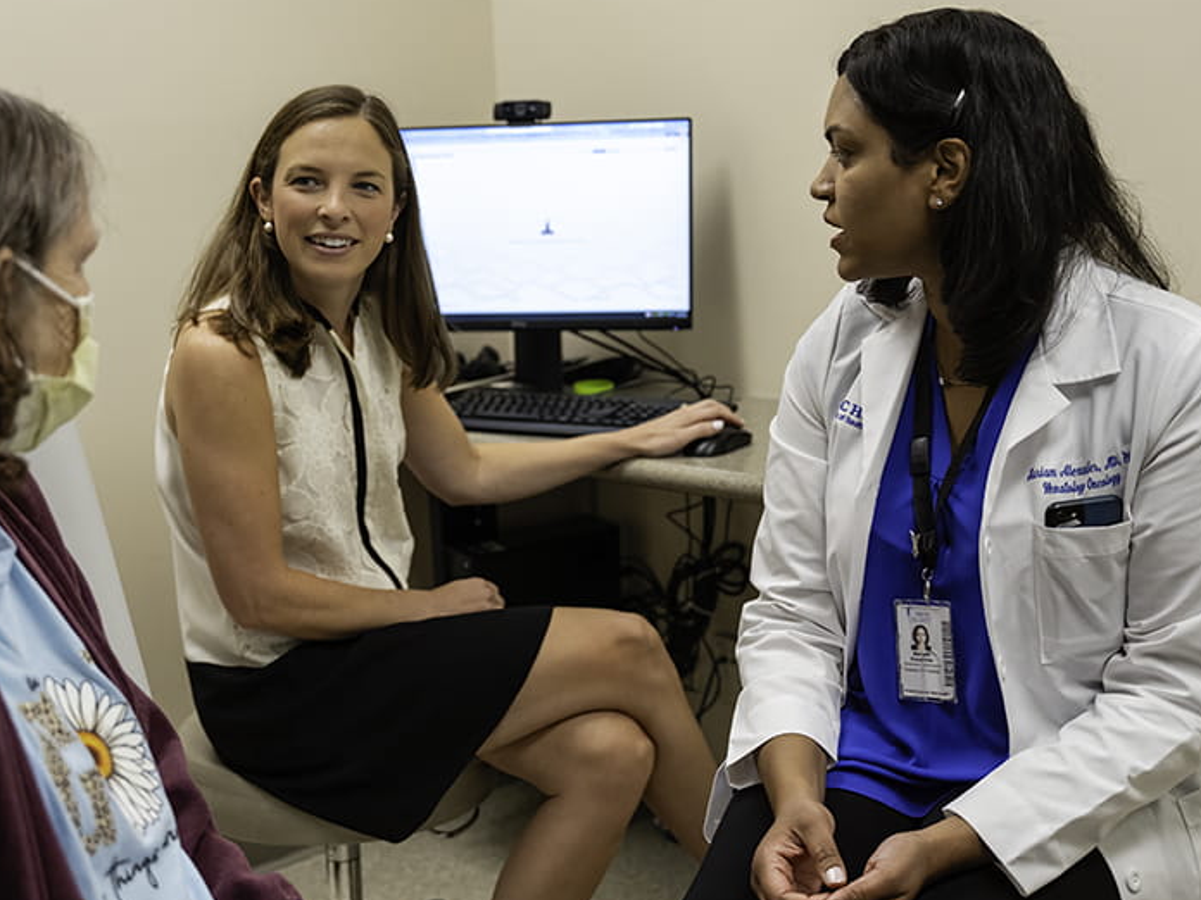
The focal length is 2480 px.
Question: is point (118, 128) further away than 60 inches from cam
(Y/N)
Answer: Y

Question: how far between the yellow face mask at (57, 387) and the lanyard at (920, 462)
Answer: I'd say 96.0 centimetres.

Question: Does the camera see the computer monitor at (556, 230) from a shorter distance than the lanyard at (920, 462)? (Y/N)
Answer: N

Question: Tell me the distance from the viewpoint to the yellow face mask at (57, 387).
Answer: 202.5 centimetres or so.

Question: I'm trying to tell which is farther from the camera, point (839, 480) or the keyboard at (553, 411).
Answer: It's the keyboard at (553, 411).

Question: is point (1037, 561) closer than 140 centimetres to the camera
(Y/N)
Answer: N

